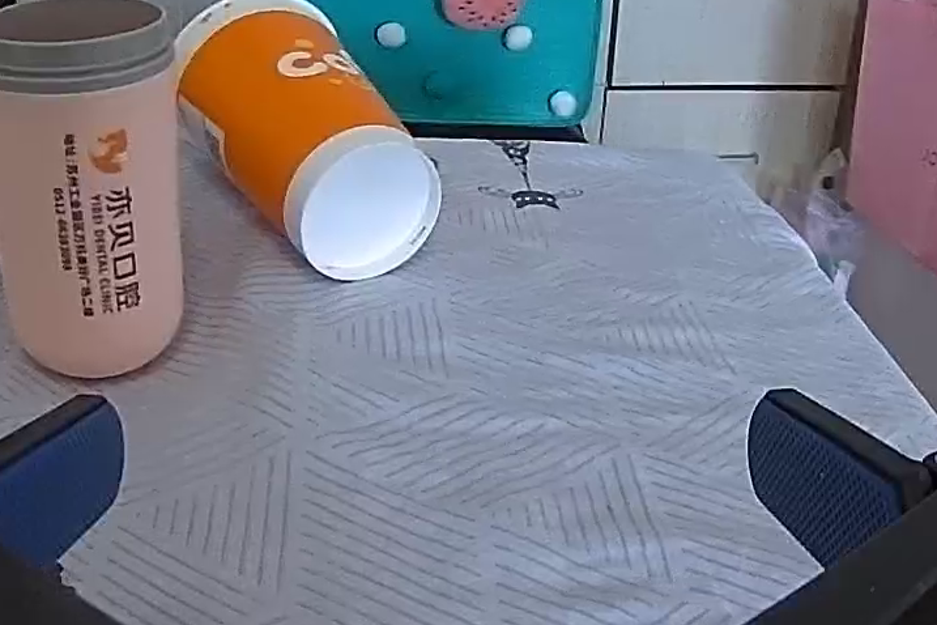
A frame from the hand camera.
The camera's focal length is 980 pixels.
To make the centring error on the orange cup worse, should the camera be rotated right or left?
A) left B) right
B
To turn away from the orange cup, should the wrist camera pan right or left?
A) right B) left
A
